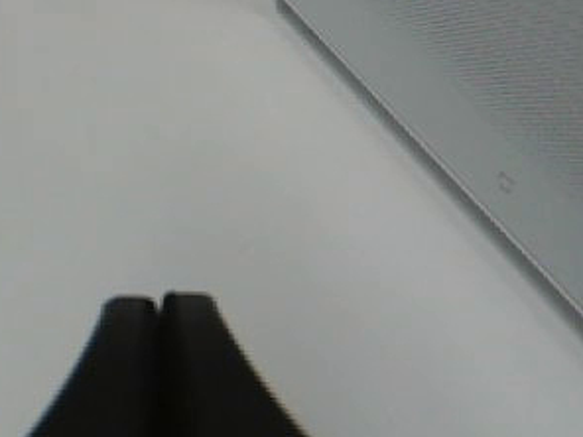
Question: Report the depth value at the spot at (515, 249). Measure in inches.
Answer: 18 in

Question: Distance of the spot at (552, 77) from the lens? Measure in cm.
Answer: 38 cm

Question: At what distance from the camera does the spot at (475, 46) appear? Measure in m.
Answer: 0.41 m

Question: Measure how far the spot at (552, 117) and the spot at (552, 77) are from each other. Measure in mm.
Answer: 17 mm

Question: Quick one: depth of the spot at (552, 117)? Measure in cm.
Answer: 39 cm

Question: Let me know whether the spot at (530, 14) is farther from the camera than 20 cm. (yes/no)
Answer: yes

